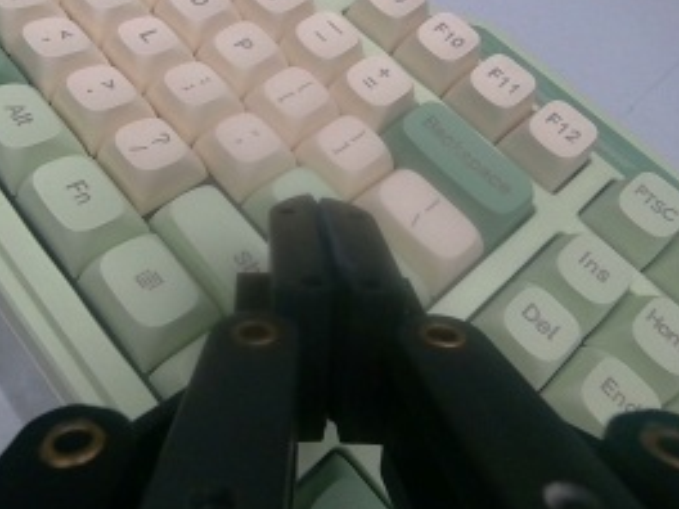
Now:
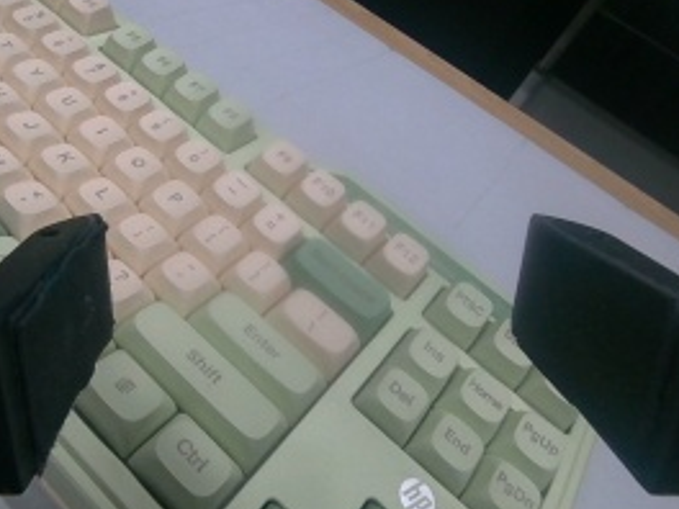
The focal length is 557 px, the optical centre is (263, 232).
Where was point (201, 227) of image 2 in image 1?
[275, 82]
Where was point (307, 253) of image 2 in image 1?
[418, 122]
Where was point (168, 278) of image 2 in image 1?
[222, 145]
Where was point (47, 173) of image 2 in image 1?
[82, 9]
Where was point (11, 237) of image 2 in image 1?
[29, 86]
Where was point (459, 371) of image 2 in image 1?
[629, 297]
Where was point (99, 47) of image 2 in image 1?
out of view
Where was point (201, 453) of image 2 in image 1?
hidden
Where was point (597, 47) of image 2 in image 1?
out of view
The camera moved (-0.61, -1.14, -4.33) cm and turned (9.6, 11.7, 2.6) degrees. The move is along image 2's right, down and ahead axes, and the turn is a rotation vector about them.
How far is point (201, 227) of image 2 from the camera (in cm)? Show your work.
In image 1: (275, 82)
Lens distortion: small
With the camera's turn undone = (275, 82) rotated by (-9.6, -11.7, -2.6) degrees = (157, 179)
Parallax in y = 179 - 227 = -48 px
Pixels from centre = 179 - 232 = -53 px
Depth = (focal length * move down - pixels from centre * move ahead) / parallax = (557 * (-1.14) - (-53) * (-4.33)) / (-48) = (-634.98 - 229.49) / (-48) = -864.47 / (-48) = 18.0 cm
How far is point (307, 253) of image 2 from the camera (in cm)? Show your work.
In image 1: (418, 122)
Lens distortion: small
With the camera's turn undone = (418, 122) rotated by (-9.6, -11.7, -2.6) degrees = (296, 215)
Parallax in y = 215 - 253 = -38 px
Pixels from centre = 215 - 232 = -17 px
Depth = (focal length * move down - pixels from centre * move ahead) / parallax = (557 * (-1.14) - (-17) * (-4.33)) / (-38) = (-634.98 - 73.61) / (-38) = -708.59 / (-38) = 18.6 cm
